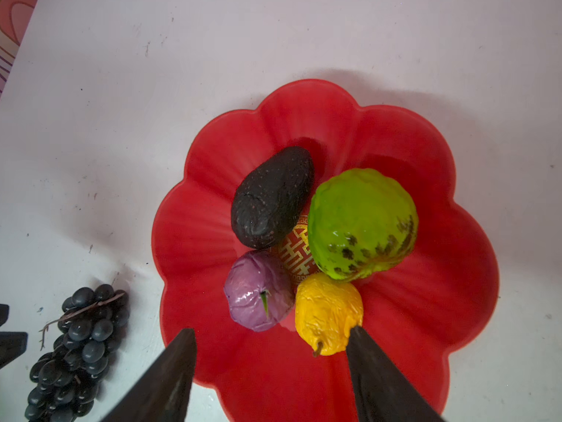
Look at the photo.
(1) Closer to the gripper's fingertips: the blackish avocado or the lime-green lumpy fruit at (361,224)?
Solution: the lime-green lumpy fruit
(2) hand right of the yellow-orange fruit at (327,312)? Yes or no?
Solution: no
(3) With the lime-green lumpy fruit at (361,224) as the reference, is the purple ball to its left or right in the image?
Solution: left
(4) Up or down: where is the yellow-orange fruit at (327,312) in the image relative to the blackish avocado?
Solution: down
